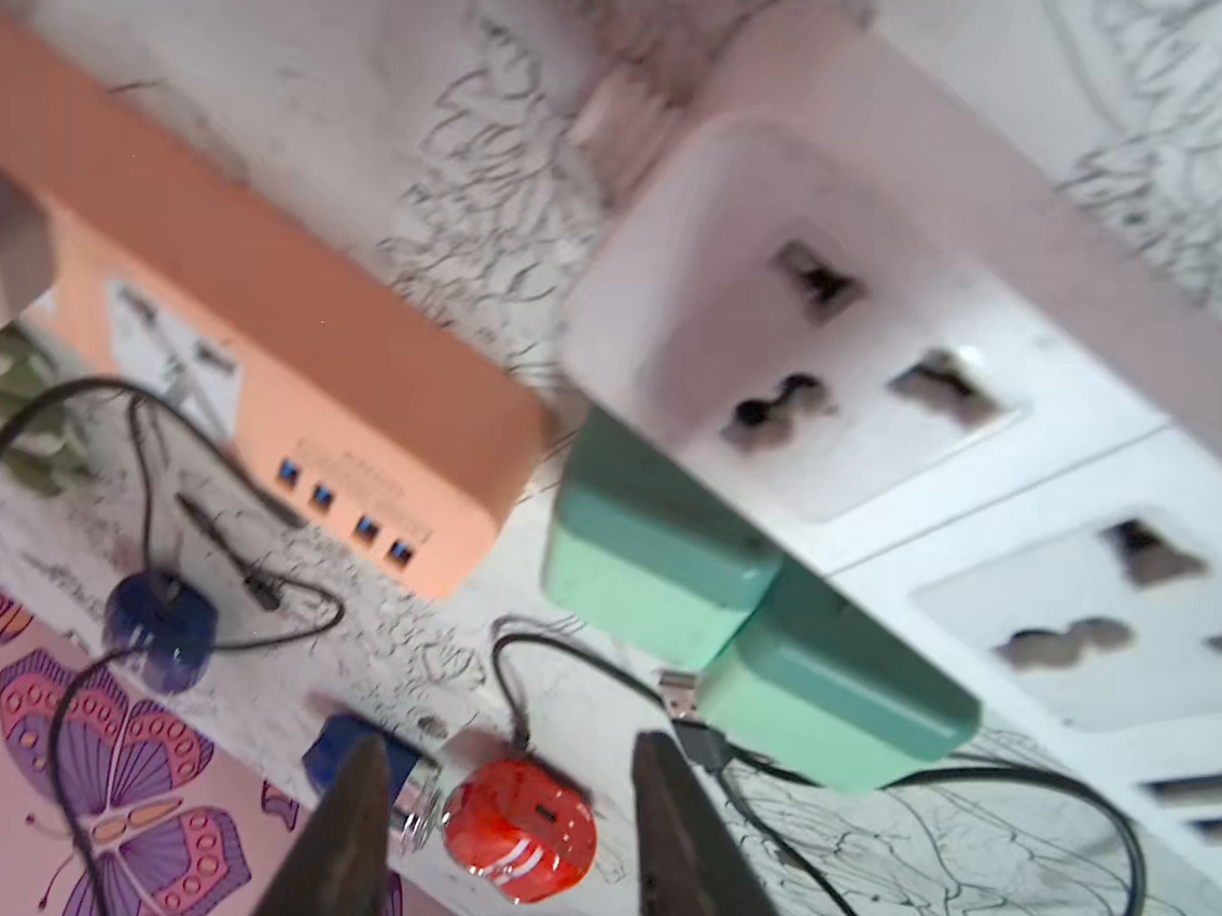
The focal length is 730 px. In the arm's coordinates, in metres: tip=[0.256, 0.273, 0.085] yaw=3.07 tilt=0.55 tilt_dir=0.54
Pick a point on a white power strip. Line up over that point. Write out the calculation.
White power strip: pixel (862, 322)
Going straight down, the gripper lands at: (651, 471)
Gap right in the image ~ 0.022 m
Gap up in the image ~ 0.049 m
Image right, in the arm's axes = (cos(yaw), sin(yaw)) = (cos(3.07), sin(3.07)) = (-0.997, 0.072)
Image up, in the arm's axes = (-sin(yaw), cos(yaw)) = (-0.072, -0.997)
Move = gap right * image right + gap up * image up = 0.022 * (-0.997, 0.072) + 0.049 * (-0.072, -0.997) = (-0.025, -0.047) m
New position = tip + move = (0.256, 0.273) + (-0.025, -0.047) = (0.231, 0.226) m
Length of the move = sqrt((-0.025)**2 + (-0.047)**2) = 0.053 m
Lined up to begin with (within 0.02 m)? 0.053 >= 0.02, so no
